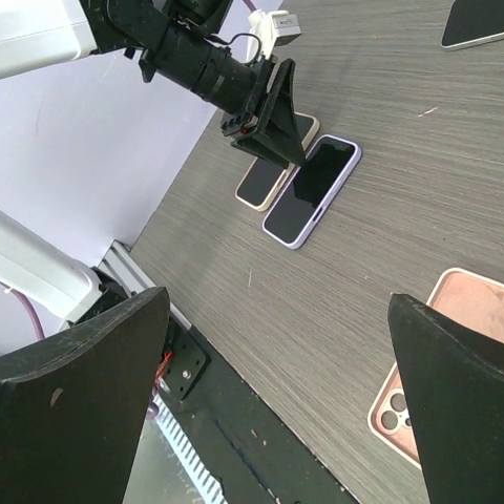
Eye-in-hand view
What would the phone near column 318, row 179 measure tip to tip? Give it in centimeters. Round it.
15 cm.
Guess how far the phone near column 318, row 179 is from the lens. Give it in centimeters. Round it.
51 cm.
